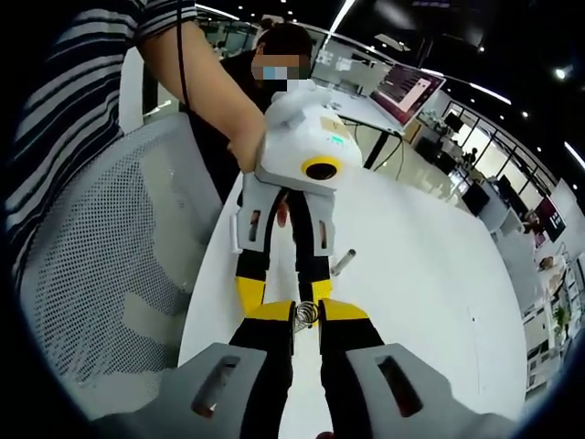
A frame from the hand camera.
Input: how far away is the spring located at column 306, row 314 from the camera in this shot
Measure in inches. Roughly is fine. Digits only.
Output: 5
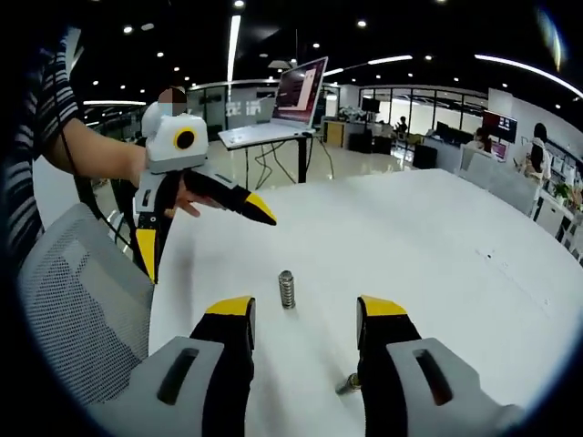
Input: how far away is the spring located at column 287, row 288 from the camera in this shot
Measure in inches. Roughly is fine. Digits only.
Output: 8
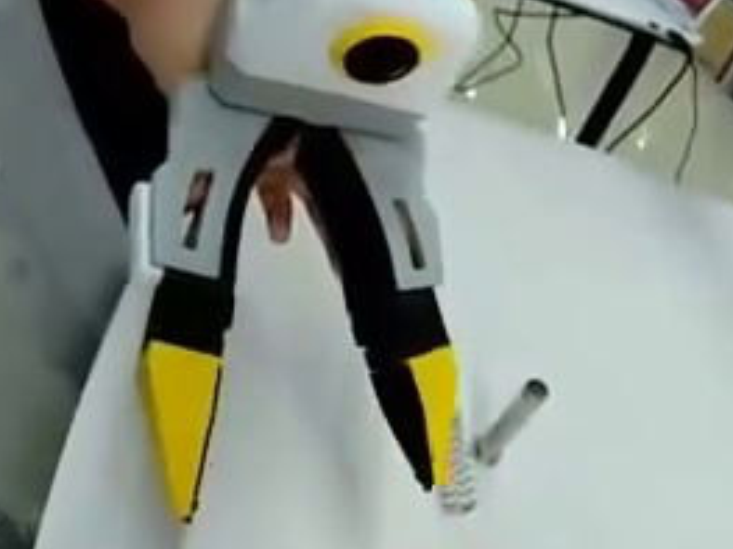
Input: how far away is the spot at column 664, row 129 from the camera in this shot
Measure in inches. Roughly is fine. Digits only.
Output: 117
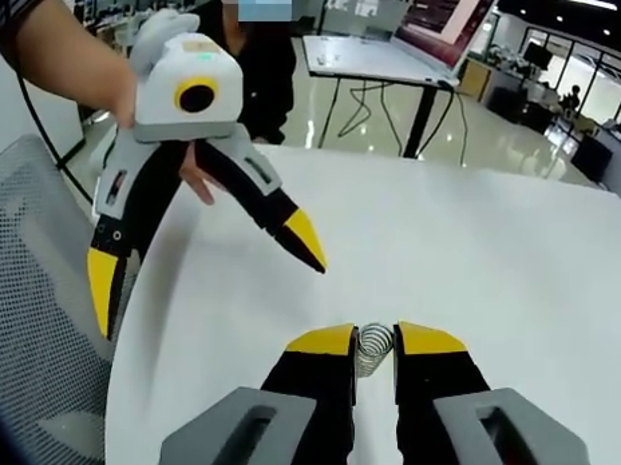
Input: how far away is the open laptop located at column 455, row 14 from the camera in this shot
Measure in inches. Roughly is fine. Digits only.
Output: 15
